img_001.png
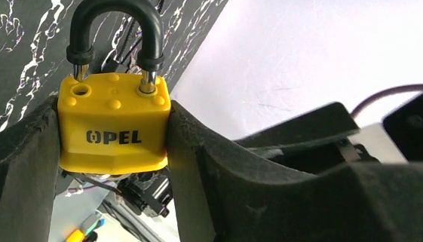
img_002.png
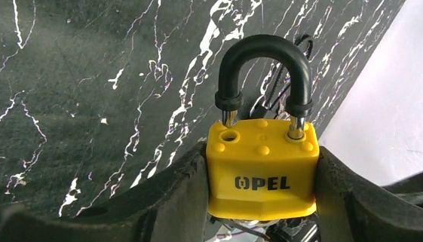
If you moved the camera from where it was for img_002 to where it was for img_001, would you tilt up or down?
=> down
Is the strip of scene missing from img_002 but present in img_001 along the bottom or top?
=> bottom
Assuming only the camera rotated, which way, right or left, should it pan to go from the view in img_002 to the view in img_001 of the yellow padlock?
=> right
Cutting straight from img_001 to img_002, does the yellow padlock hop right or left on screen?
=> right
